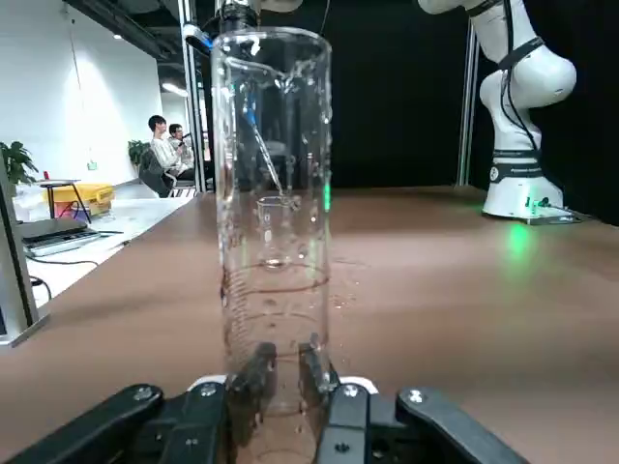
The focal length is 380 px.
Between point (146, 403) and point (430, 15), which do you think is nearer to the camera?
point (146, 403)

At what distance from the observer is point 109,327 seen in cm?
48.4

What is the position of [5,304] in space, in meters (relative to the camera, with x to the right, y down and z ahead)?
(-0.363, 0.080, 0.442)

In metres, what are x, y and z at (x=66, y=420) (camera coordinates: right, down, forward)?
(-0.212, 0.160, 0.323)

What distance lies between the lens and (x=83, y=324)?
1.615 ft

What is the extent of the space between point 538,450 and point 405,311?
0.777 feet

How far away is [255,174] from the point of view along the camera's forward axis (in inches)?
4.24

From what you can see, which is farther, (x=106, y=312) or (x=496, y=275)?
(x=496, y=275)

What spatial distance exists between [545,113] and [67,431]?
1192mm

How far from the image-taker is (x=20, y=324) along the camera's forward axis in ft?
1.496

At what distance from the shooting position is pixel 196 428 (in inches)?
3.33

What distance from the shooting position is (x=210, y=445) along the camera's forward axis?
0.255 feet

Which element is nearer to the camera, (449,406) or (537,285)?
(449,406)

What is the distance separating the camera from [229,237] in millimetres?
112

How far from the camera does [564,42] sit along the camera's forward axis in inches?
36.79

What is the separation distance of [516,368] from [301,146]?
0.377 m

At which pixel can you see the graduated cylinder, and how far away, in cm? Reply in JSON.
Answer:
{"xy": [275, 202], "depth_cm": 10.9}

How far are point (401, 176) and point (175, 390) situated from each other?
1.488 meters
